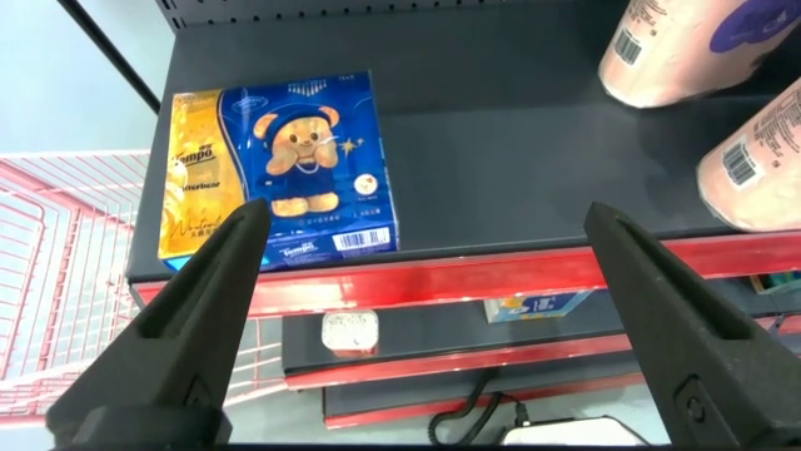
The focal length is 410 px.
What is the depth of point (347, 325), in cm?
61.4
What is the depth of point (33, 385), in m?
0.532
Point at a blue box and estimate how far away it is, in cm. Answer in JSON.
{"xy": [277, 143], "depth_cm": 29.0}
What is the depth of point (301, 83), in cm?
31.9
